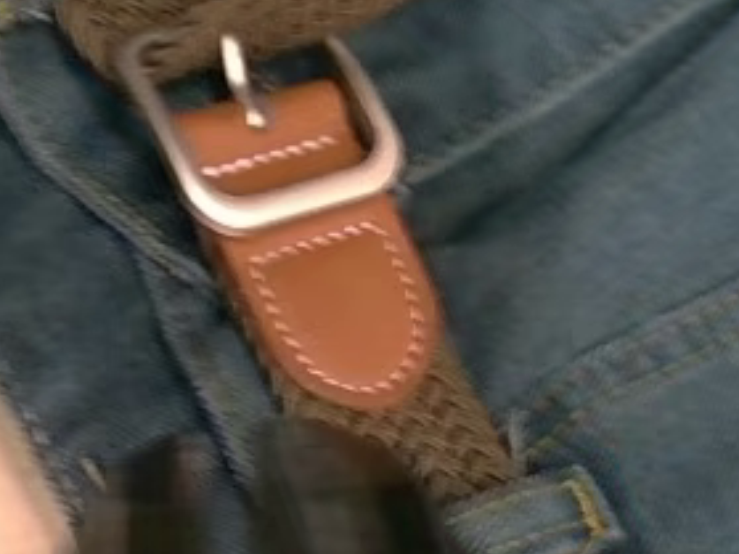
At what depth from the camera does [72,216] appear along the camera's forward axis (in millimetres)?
155

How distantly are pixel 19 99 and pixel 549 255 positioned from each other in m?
0.083

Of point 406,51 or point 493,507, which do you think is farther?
point 406,51

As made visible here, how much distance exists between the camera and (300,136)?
0.479 ft

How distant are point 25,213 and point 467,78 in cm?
7.2

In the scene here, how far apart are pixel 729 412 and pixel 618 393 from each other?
0.018 metres

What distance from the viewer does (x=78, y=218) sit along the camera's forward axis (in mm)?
155

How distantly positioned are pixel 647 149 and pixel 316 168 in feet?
0.195

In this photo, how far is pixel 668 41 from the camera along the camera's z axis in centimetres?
18.2

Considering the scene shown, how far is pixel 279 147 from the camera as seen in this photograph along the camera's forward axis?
145mm

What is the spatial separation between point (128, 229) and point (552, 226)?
2.57 inches

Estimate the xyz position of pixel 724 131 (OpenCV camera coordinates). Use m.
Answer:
(0.056, -0.023, 0.180)

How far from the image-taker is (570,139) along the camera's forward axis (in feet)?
0.572

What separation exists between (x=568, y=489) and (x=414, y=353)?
28mm

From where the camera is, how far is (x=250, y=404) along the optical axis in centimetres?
13.9

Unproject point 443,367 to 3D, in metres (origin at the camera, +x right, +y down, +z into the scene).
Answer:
(0.010, 0.012, 0.146)

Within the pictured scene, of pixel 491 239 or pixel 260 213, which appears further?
pixel 491 239

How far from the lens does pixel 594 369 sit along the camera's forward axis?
0.159 meters

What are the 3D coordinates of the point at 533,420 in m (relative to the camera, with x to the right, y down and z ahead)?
(0.023, 0.021, 0.154)

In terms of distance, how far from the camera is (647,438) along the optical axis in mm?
158

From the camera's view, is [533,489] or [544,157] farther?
[544,157]
